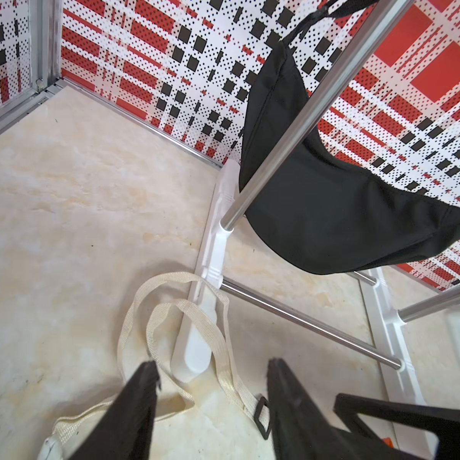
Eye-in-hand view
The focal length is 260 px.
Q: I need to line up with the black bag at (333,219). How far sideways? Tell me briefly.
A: Around 16.3 cm right.
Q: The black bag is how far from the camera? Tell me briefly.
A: Maybe 34.3 cm.
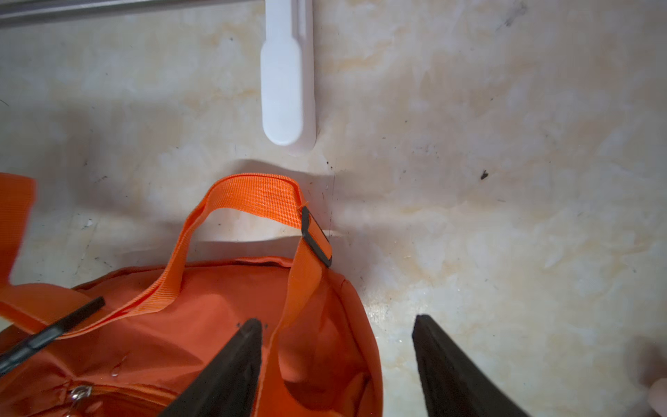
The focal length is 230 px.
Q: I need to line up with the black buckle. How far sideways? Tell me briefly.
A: Around 2.0 cm left.
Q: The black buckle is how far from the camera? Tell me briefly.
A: Maybe 16.5 cm.
